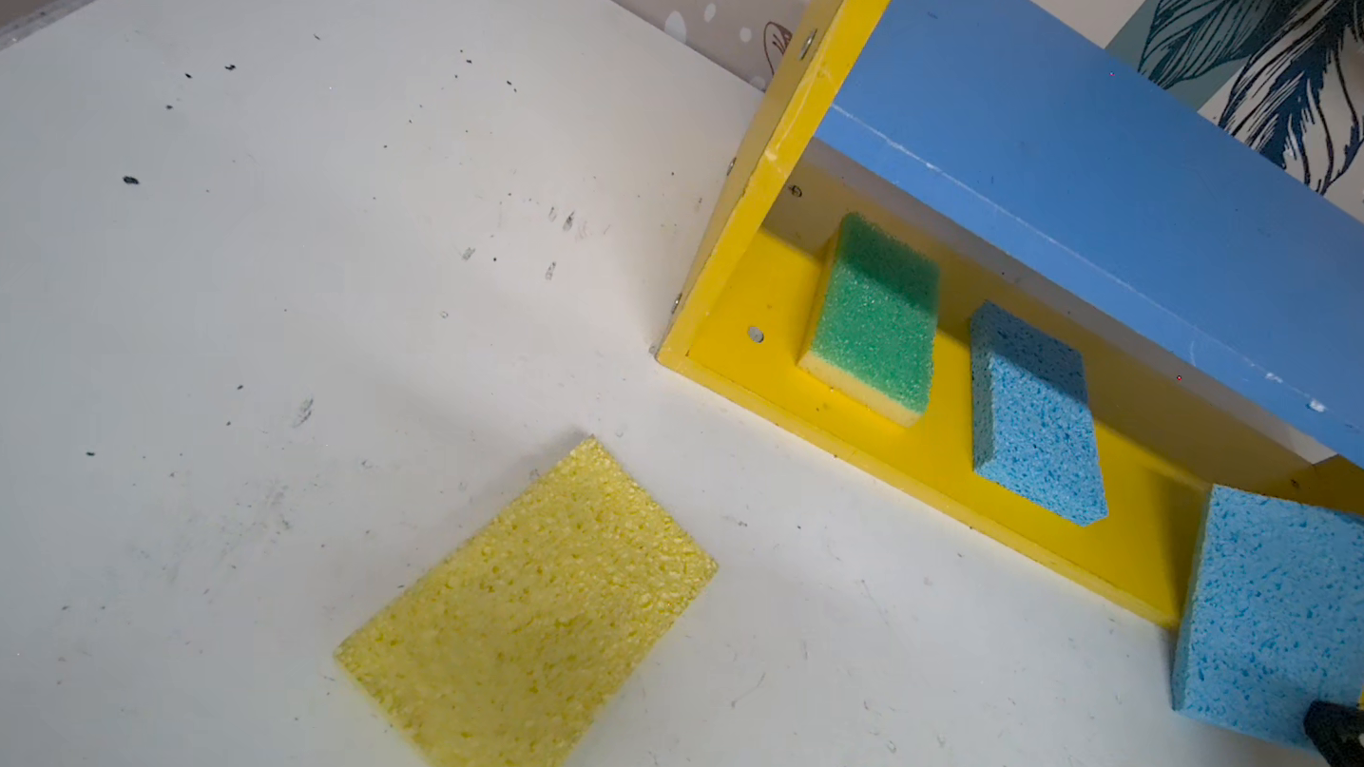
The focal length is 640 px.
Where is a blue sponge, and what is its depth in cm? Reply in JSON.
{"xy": [1291, 565], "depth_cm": 34.7}
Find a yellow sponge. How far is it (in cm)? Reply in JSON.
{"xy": [492, 660], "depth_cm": 21.7}
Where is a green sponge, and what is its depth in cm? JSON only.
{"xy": [866, 354], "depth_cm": 33.2}
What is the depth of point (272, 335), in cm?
25.7
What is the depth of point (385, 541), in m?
0.24
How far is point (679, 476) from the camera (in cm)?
29.6
